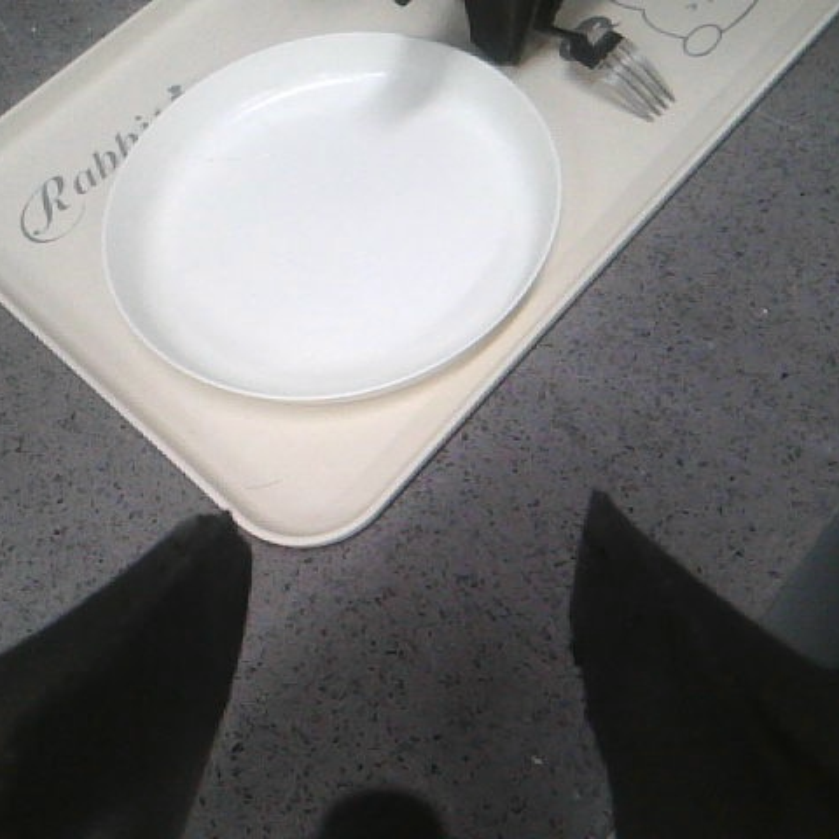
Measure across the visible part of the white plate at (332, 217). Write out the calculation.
Physical size ≈ 18.4 cm
Edges: (105, 216), (556, 216)
Size in the image = 556 − 105 = 451 px
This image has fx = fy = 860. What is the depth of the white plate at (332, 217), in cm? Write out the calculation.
Depth = focal length × physical size ÷ size in the image = 860 × 18.4 ÷ 451 = 35.1 cm
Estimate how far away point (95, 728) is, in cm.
7.8
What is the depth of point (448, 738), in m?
0.263
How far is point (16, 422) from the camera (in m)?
0.336
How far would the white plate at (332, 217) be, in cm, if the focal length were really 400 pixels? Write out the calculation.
Depth = focal length × physical size ÷ size in the image = 400 × 18.4 ÷ 451 = 16.3 cm
